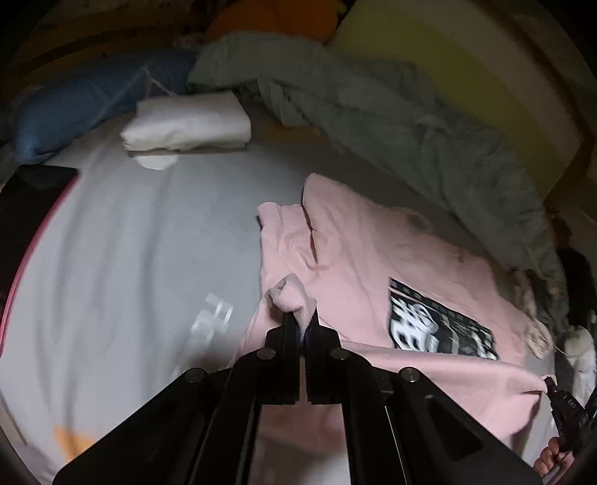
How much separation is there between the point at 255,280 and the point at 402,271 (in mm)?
183

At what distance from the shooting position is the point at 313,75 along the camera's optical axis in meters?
0.434

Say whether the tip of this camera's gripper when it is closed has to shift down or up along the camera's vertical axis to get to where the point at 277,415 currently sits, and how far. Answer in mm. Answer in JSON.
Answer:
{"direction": "down", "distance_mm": 74}

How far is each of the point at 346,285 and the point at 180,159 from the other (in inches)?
9.76

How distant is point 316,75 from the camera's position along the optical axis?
1.437 ft

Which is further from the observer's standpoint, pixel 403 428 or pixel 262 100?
pixel 262 100

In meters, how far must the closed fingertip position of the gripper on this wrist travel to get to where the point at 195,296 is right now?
0.084

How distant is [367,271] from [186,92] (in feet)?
1.707

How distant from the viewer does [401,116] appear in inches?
18.26

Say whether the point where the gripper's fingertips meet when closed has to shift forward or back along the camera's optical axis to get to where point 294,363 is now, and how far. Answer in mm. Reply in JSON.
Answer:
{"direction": "back", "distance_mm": 52}

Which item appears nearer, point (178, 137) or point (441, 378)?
point (441, 378)

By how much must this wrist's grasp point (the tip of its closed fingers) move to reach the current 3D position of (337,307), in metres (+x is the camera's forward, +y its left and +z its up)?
(0.064, -0.036, -0.017)

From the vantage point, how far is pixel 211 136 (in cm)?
25.5

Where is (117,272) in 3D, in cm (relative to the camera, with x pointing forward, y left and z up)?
(14.2, 14.5, -1.9)

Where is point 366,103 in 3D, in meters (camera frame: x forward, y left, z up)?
(0.460, -0.169, 0.356)

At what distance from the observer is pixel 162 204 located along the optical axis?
20.0 centimetres

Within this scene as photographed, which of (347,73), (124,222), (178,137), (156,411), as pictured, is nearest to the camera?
(156,411)

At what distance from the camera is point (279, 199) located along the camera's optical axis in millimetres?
268

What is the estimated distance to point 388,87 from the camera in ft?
1.545

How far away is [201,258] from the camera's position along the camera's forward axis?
183mm

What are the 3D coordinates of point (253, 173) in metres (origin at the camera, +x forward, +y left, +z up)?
(0.281, 0.056, 0.097)

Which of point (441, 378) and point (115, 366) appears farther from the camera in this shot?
point (441, 378)

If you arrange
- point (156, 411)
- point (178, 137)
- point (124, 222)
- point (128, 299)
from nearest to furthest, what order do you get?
point (156, 411) → point (128, 299) → point (124, 222) → point (178, 137)

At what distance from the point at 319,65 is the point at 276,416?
0.659m

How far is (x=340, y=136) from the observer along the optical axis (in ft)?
1.520

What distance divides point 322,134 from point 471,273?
41.7cm

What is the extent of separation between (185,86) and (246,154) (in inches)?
11.94
